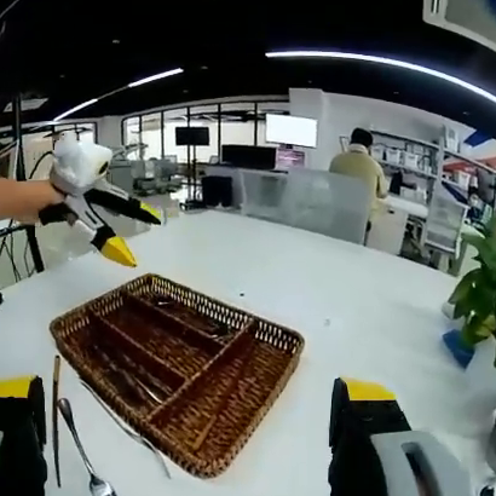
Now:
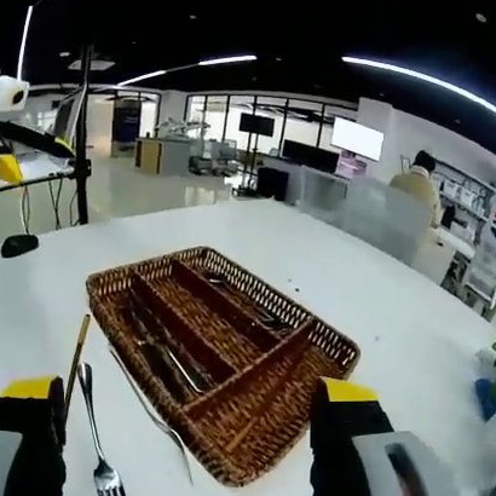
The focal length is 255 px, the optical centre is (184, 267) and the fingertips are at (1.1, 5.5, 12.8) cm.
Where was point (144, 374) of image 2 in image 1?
[110, 396]
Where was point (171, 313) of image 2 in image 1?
[125, 341]
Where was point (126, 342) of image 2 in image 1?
[90, 372]
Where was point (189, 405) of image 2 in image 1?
[151, 414]
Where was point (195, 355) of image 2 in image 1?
[153, 372]
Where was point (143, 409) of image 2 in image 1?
[118, 426]
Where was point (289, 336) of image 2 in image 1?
[232, 340]
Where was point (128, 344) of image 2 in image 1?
[93, 373]
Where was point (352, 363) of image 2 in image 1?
[298, 351]
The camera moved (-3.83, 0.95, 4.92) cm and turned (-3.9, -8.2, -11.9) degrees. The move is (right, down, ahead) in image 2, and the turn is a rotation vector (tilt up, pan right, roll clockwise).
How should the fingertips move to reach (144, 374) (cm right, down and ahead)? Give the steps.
In image 1: (110, 396)
Lens distortion: too large to triangulate
Depth by eye ≈ 25.6 cm
Right of the camera ≈ -4.4 cm
Down from the camera ≈ 11.6 cm
From the fingertips = (right, down, depth) - fingertips = (-4.4, 11.6, 25.6) - (1.1, 5.5, 12.8) = (-5.5, 6.1, 12.8) cm
Would the fingertips close on that exact spot? no
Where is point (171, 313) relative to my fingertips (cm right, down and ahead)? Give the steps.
In image 1: (125, 341)
Lens distortion: too large to triangulate
Depth by eye ≈ 34.7 cm
Right of the camera ≈ -1.9 cm
Down from the camera ≈ 6.4 cm
From the fingertips = (right, down, depth) - fingertips = (-1.9, 6.4, 34.7) - (1.1, 5.5, 12.8) = (-3.0, 0.9, 21.9) cm
Would the fingertips close on that exact spot? no
